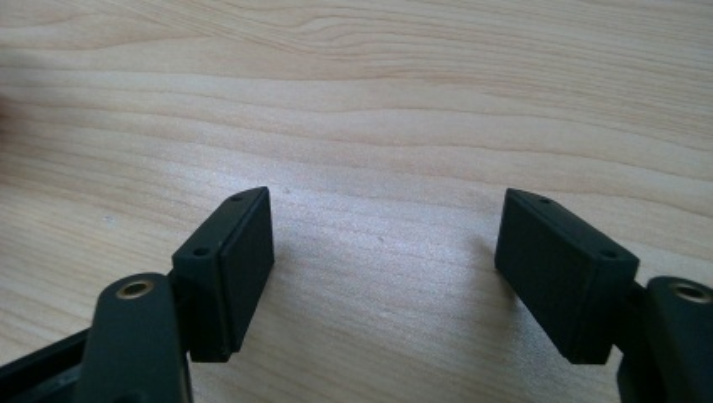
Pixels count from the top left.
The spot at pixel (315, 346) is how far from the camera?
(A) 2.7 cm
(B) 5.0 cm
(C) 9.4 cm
(C) 9.4 cm
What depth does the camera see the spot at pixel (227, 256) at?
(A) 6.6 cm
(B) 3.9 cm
(A) 6.6 cm
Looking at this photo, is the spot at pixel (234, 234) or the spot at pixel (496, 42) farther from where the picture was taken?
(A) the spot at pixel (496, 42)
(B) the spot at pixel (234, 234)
(A) the spot at pixel (496, 42)
